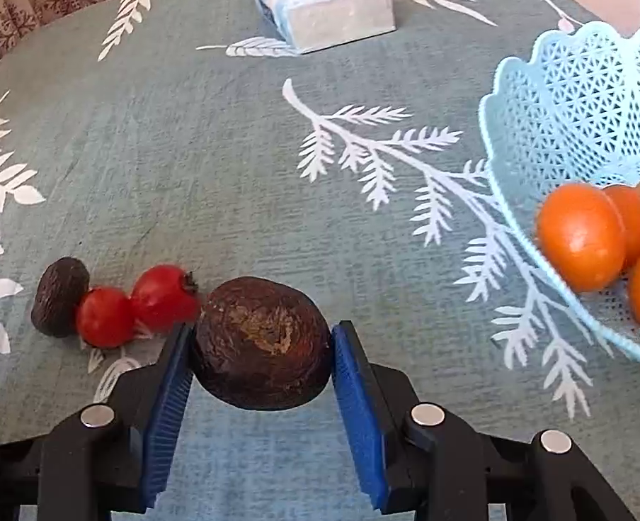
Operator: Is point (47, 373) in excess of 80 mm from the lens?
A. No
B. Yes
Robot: B
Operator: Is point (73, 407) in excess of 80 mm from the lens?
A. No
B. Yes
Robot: B
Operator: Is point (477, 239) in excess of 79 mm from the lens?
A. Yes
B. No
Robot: A
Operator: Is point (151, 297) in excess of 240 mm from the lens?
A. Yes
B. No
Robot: B
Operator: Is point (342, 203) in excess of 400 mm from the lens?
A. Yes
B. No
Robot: B
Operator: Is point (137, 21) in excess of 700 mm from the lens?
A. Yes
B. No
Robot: B
